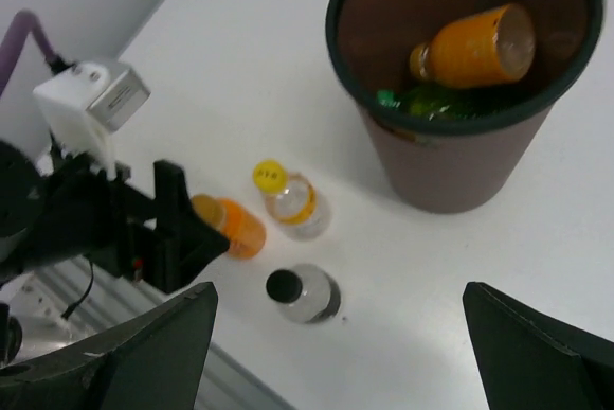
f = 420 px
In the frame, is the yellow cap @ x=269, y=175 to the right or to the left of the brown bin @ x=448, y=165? left
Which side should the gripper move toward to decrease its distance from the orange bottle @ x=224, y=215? left
